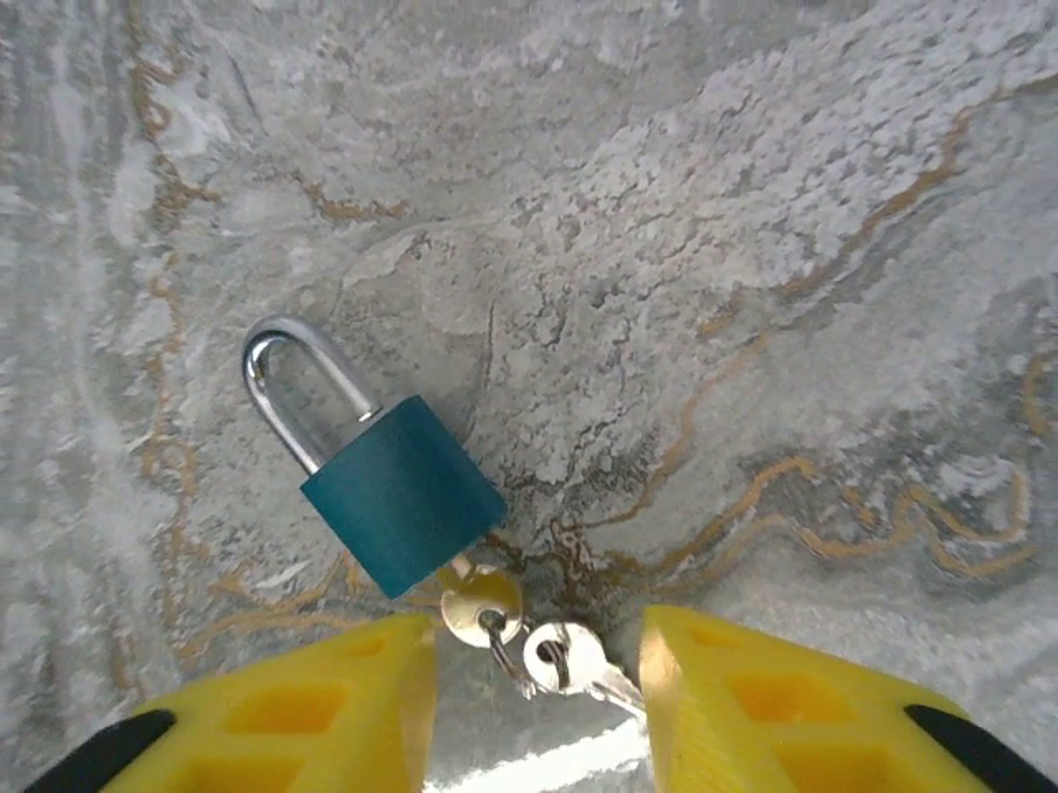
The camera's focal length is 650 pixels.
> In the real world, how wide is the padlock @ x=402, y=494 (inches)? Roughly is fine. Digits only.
1
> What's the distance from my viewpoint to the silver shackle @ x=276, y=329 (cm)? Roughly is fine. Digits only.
11
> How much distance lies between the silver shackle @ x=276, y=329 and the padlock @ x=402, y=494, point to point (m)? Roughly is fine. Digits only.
0.04
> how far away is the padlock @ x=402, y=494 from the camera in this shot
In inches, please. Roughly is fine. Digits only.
4
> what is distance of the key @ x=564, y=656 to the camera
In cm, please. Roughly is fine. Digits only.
11
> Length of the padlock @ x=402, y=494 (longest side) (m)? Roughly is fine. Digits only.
0.05
